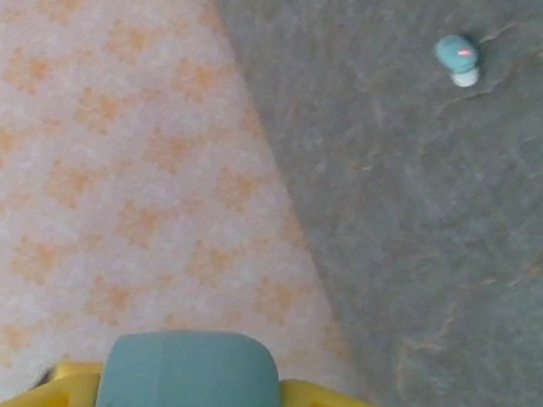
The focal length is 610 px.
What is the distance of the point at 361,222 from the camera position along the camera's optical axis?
0.515 m

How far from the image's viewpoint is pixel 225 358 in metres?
0.080

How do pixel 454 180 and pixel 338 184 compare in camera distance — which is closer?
pixel 454 180

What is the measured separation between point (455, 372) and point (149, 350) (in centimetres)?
42.1

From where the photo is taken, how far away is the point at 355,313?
601mm

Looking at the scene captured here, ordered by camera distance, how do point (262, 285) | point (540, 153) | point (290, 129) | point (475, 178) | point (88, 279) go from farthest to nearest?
point (262, 285)
point (88, 279)
point (290, 129)
point (475, 178)
point (540, 153)

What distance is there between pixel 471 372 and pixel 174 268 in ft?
1.214

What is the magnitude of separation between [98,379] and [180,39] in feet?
2.281

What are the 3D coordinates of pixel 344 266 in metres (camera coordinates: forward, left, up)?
(0.583, -0.066, -0.059)

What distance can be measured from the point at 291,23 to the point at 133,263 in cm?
34.3

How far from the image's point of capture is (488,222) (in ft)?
1.185

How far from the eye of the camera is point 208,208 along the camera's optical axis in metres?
0.725

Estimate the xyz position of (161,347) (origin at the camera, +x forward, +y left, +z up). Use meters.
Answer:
(0.081, 0.015, -0.019)

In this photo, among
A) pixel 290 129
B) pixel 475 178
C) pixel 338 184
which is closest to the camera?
pixel 475 178

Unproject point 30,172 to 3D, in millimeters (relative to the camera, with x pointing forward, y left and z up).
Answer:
(671, 279, 36)

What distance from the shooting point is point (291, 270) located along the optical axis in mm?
746

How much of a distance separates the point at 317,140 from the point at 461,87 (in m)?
0.208

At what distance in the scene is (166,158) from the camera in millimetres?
717

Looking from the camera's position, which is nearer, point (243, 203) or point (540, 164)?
point (540, 164)

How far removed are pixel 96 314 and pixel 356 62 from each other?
0.425 metres

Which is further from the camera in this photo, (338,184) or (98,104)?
(98,104)

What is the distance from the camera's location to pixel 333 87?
472 millimetres

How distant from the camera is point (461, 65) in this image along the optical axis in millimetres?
314
